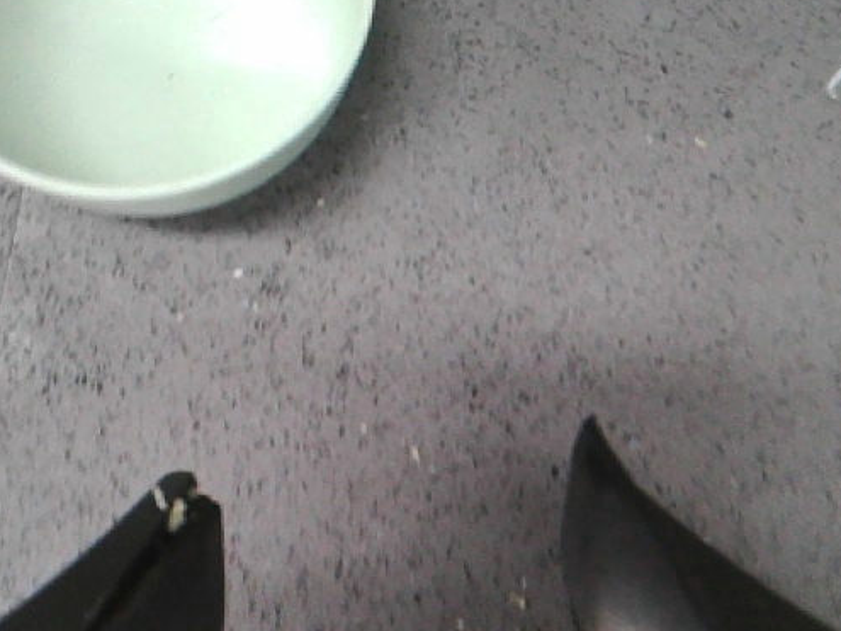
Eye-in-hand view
the green bowl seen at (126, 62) relative to gripper (centimetres; count right and up and forward as positive): (-8.6, +4.6, +20.2)
